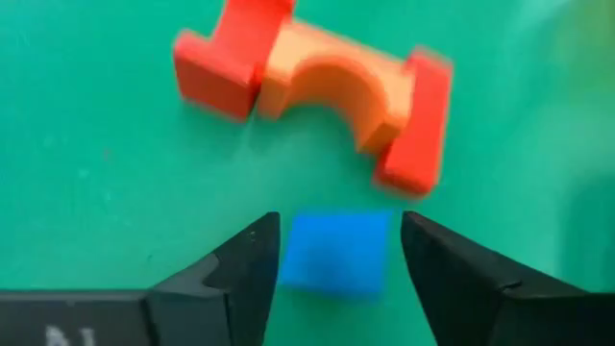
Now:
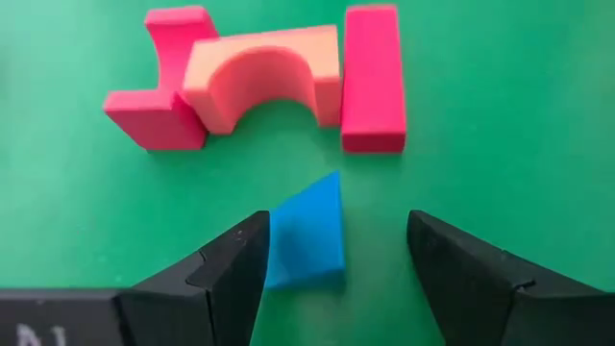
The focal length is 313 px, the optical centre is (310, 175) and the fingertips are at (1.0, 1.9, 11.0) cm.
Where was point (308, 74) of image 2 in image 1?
[379, 109]
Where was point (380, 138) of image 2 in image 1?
[411, 184]
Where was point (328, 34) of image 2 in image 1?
[407, 80]
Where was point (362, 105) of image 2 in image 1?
[407, 150]
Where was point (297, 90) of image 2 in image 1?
[350, 110]
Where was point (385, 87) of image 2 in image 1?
[427, 144]
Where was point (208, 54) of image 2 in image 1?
[295, 42]
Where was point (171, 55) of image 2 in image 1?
[246, 17]
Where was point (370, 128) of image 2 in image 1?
[409, 173]
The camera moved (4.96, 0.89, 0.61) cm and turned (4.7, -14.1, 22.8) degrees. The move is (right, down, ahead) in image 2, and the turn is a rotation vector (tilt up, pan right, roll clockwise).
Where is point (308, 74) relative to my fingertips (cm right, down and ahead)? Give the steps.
In image 1: (379, 109)
Lens distortion: small
With the camera's turn undone = (379, 109) rotated by (-4.7, 14.1, -22.8) degrees = (433, 92)
Parallax in x = 433 − 308 = 125 px
Pixels from centre = 433 − 310 = 123 px
Depth = (focal length × move right − pixels from centre × move ahead) / parallax = (313 × 4.96 − 123 × 0.61) / 125 = (1552.48 − 75.03) / 125 = 1477.45 / 125 = 11.8 cm
Right of the camera = (x − centre x) × depth / focal length = (308 − 310) × 11.8 / 313 = -0.1 cm
Down from the camera = (y − centre y) × depth / focal length = (74 − 175) × 11.8 / 313 = -3.8 cm
From the fingertips = (right, down, depth) − fingertips = (-0.1, -3.8, 11.8) − (1.0, 1.9, 11.0) = (-1.1, -5.7, 0.8) cm
Would closing now pinch that exact spot? no
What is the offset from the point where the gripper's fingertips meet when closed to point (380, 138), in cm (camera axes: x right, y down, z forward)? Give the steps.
In image 1: (411, 184)
Lens distortion: small
With the camera's turn undone = (411, 184) rotated by (-4.7, 14.1, -22.8) degrees = (504, 151)
Parallax in x = 504 − 380 = 124 px
Pixels from centre = 504 − 310 = 194 px
Depth = (focal length × move right − pixels from centre × move ahead) / parallax = (313 × 4.96 − 194 × 0.61) / 124 = (1552.48 − 118.34) / 124 = 1434.14 / 124 = 11.6 cm
Right of the camera = (x − centre x) × depth / focal length = (380 − 310) × 11.6 / 313 = 2.6 cm
Down from the camera = (y − centre y) × depth / focal length = (138 − 175) × 11.6 / 313 = -1.4 cm
From the fingertips = (right, down, depth) − fingertips = (2.6, -1.4, 11.6) − (1.0, 1.9, 11.0) = (1.6, -3.3, 0.6) cm
Would closing now pinch that exact spot? no
